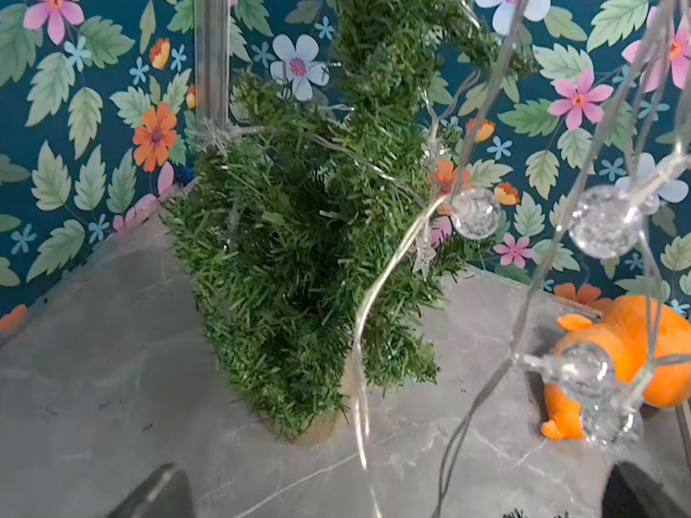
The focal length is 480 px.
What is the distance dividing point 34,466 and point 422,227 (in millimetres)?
385

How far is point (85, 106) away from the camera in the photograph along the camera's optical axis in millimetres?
542

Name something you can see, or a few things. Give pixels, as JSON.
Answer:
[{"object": "tree", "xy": [320, 228]}]

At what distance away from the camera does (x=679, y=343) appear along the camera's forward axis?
523 millimetres

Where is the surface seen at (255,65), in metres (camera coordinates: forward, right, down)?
(0.704, -0.128, -0.265)

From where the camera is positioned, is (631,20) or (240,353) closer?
(240,353)

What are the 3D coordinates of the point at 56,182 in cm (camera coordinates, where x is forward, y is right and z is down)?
(54.6, -29.8, -7.8)

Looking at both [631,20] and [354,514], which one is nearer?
[354,514]

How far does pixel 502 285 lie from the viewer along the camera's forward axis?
2.287 ft

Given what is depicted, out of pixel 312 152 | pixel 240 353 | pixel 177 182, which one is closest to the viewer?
pixel 312 152

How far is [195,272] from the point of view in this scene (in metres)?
0.341

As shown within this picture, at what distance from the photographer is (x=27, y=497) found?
17.18 inches

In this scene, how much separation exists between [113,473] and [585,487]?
0.451 meters

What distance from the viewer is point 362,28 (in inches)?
10.19

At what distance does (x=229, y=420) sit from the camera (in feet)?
1.647

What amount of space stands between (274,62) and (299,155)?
450 mm

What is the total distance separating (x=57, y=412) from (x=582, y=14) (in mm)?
664

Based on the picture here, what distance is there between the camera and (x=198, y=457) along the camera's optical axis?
1.559 ft
